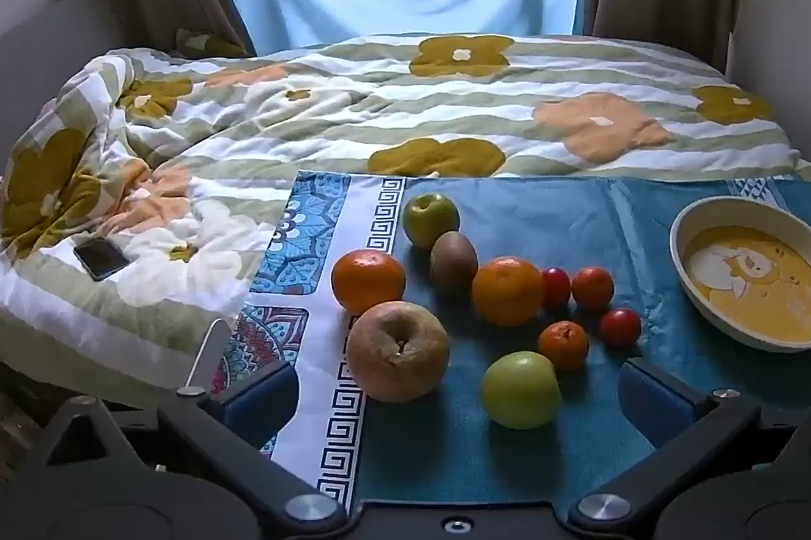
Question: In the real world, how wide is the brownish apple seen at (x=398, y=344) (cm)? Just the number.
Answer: 7.1

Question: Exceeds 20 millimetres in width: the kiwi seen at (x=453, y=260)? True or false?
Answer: true

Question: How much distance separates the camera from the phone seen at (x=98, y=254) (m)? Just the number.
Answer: 0.770

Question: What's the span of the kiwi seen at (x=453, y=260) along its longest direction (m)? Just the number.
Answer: 0.057

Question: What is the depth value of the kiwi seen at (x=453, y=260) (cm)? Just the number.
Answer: 41.4

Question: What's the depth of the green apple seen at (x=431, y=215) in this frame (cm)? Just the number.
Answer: 45.2

